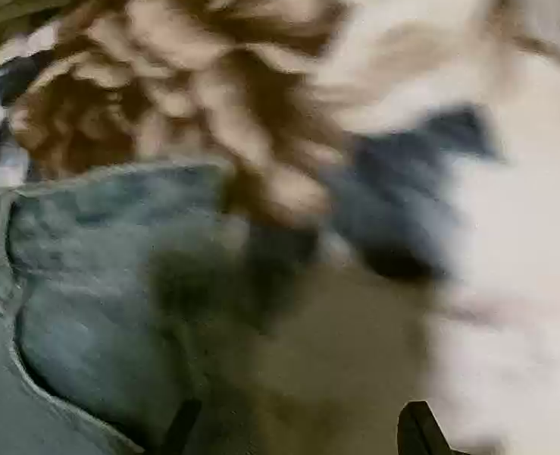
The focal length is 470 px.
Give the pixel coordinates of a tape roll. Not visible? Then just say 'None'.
None

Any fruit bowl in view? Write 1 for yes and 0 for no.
0

How far is the bedspread @ 496,231 from where the picture was taken? Not visible? Then just say 'None'.
about 13.7 cm

